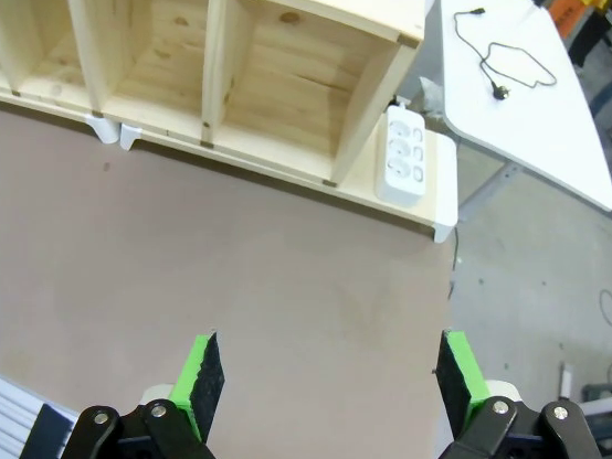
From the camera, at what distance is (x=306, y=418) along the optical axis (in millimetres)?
490

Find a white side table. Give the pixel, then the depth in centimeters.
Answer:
(540, 126), 94.1 centimeters

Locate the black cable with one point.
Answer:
(498, 61)

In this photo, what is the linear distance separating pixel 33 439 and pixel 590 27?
14.407ft

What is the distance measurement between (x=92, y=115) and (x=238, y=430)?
0.510 metres

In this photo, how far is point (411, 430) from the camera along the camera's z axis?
20.07 inches

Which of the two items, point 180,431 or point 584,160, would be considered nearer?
point 180,431

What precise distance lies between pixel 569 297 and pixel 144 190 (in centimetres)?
220.4

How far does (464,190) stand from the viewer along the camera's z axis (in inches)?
78.50

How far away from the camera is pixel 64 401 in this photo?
0.422 meters

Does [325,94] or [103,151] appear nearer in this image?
[103,151]

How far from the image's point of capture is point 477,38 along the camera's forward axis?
1.063 m

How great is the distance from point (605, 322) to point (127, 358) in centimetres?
250.2

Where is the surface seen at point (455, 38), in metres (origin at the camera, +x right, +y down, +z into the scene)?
(0.433, -0.562, 1.019)

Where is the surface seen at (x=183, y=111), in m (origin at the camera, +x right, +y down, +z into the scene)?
(-0.186, -0.178, 0.570)

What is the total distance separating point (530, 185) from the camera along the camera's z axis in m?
2.168

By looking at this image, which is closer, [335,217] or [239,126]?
[239,126]

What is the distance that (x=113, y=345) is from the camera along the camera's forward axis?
0.471 metres

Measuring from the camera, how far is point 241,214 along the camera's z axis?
598 millimetres
